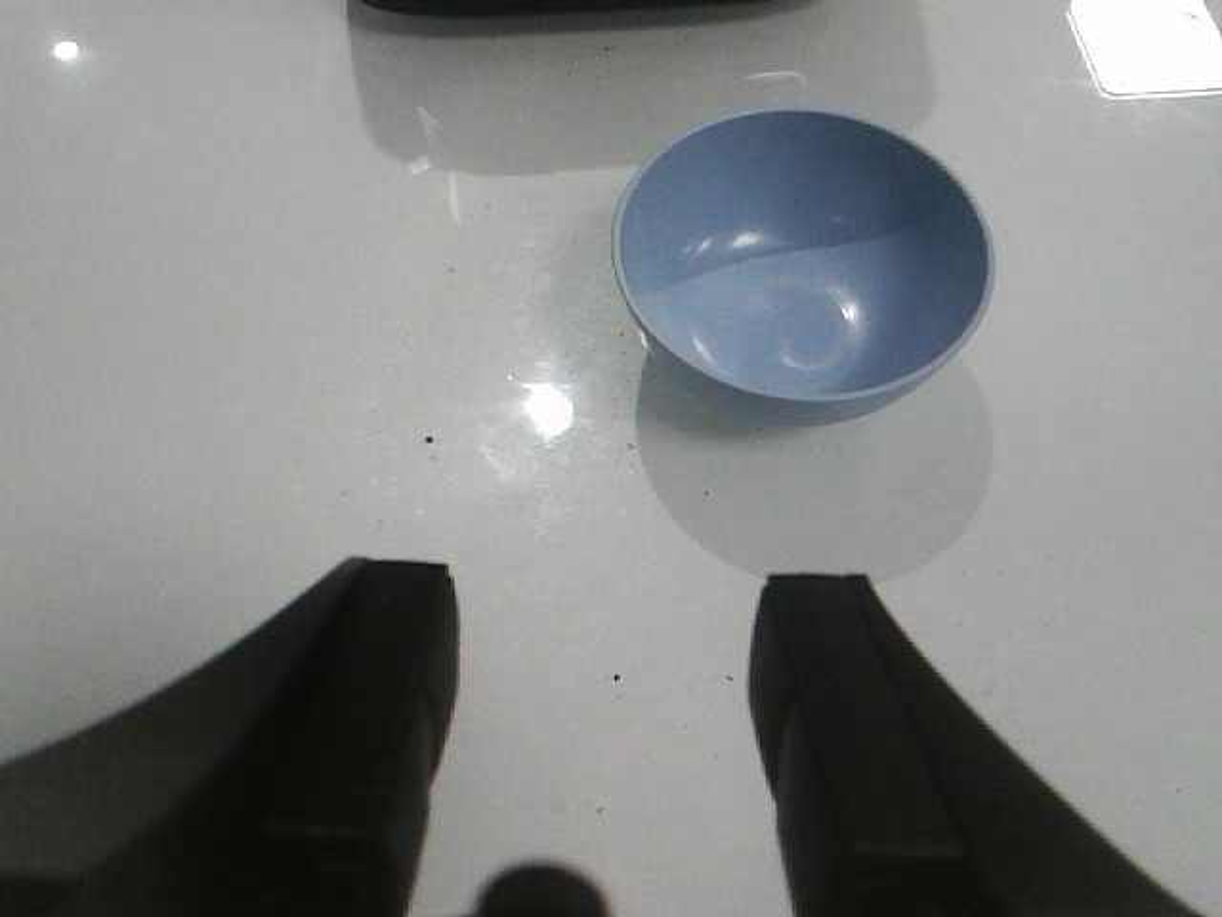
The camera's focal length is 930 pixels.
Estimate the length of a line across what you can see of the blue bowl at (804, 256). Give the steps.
Real size ~ 13.4 cm
Opposite edges: (616, 219), (985, 292)
Size in the image = sqrt((985 - 616)**2 + (292 - 219)**2) = 376 px
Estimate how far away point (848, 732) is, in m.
0.084
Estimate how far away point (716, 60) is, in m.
0.472
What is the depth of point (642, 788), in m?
0.301
